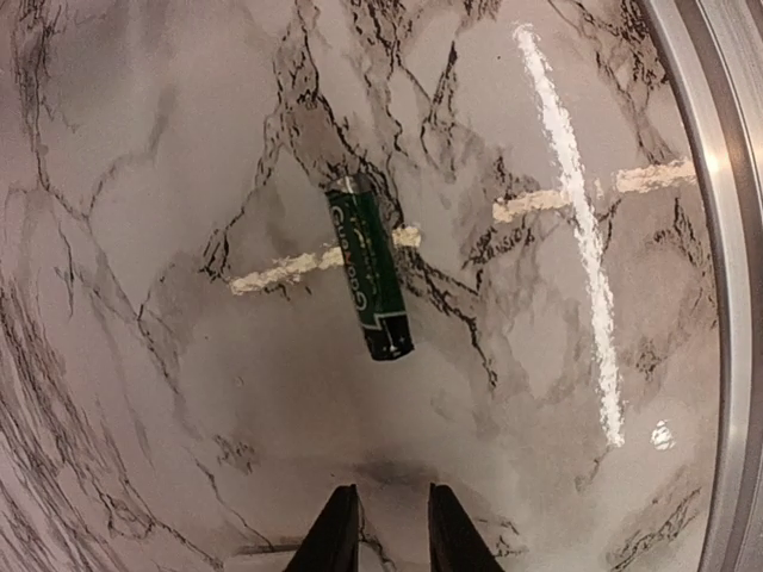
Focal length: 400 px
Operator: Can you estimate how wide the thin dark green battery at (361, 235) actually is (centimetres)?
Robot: 1.1 centimetres
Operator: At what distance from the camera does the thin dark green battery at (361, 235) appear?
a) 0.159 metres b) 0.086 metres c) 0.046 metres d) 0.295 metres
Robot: b)
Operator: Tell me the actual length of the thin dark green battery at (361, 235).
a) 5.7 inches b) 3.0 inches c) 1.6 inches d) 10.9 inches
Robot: c)
